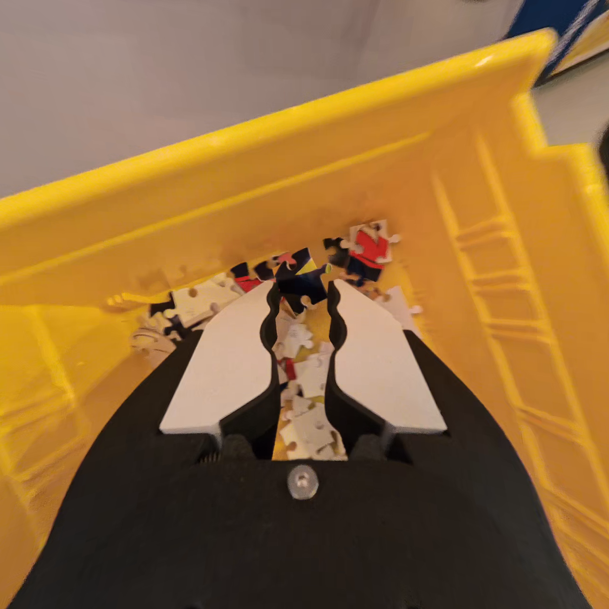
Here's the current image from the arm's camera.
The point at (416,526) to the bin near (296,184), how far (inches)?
~4.0 inches.

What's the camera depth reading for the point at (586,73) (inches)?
~7.5 inches.

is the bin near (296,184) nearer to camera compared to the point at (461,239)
Yep.

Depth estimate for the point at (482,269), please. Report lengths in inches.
~4.8 inches.

